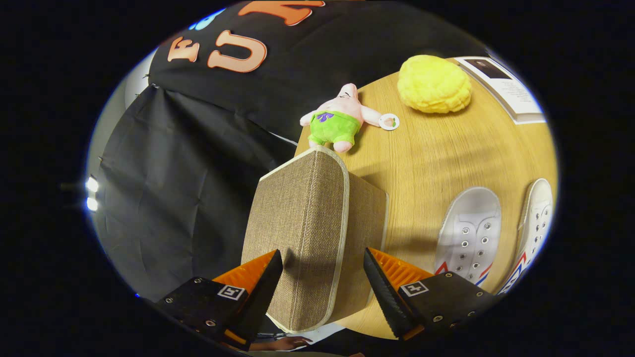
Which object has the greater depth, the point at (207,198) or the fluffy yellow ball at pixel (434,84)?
The point at (207,198) is deeper.
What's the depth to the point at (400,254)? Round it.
Approximately 23cm.
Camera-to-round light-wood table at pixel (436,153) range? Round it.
It's roughly 24cm from the lens.
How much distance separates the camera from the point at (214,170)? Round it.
The camera is 75cm from the point at (214,170).
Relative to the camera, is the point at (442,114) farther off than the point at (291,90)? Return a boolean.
false
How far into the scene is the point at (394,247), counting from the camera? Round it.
Approximately 24cm.
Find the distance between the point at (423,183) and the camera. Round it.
The depth is 24cm.
